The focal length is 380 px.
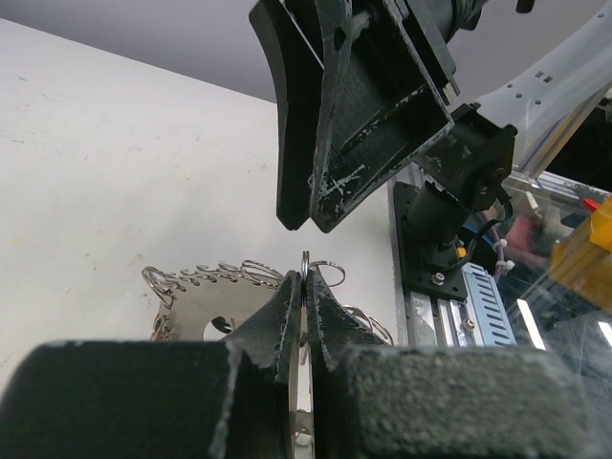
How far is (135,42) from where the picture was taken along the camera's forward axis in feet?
2.088

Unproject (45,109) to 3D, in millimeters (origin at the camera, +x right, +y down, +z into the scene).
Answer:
(-310, -147, 440)

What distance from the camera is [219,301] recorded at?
0.194m

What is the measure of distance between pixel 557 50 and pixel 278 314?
42.4 centimetres

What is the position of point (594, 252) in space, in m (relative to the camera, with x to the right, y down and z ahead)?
(0.425, 0.029, 0.547)

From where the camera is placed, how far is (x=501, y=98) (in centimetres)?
36.7

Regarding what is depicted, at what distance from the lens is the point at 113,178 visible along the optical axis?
0.384 m

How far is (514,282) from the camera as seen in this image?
0.442m

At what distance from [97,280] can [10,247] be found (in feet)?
0.243

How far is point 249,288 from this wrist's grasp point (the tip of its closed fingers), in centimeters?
4.4

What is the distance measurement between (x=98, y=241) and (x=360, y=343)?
1.011 feet

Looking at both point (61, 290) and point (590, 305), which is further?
point (590, 305)

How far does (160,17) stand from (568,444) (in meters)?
0.737

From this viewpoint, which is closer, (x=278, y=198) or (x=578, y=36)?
(x=278, y=198)

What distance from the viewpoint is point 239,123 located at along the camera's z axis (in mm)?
542

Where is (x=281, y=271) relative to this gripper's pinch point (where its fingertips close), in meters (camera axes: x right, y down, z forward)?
(-0.023, 0.017, 0.202)

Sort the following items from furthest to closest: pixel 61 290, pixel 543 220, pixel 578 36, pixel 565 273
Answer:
pixel 543 220 → pixel 565 273 → pixel 578 36 → pixel 61 290

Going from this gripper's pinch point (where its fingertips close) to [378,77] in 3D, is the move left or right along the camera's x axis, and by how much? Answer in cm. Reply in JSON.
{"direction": "right", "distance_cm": 3.3}

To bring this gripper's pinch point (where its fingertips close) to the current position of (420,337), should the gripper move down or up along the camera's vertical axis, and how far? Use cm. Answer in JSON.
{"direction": "down", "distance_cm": 7.7}

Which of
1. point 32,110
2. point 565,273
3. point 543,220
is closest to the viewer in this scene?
point 32,110

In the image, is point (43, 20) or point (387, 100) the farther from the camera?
point (43, 20)

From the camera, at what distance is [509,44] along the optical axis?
589 mm

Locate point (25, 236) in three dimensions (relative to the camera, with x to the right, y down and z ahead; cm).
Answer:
(-23.0, 0.3, 30.3)

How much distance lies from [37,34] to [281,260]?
22.09 inches

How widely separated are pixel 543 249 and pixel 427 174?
0.806 ft

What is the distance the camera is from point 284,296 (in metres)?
0.111

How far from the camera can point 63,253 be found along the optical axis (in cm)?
30.1
